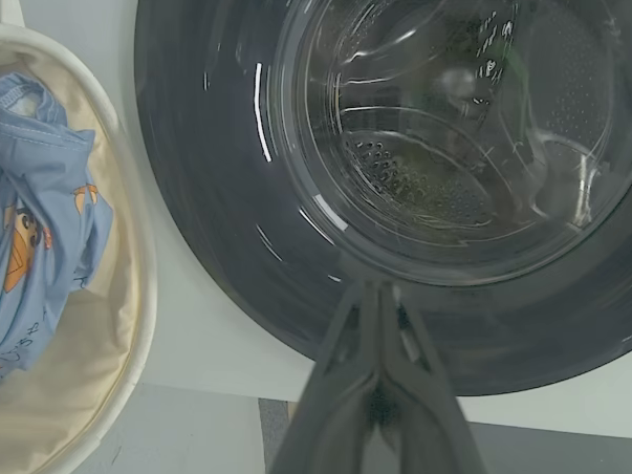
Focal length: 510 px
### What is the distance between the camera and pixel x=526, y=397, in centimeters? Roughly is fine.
49 centimeters.

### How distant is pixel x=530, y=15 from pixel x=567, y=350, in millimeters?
291 millimeters.

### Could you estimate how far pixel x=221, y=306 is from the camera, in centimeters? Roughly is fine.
53 centimeters.

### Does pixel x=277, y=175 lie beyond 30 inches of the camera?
No.

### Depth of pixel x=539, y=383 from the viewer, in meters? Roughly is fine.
0.44 meters.

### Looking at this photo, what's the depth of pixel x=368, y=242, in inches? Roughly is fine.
19 inches.

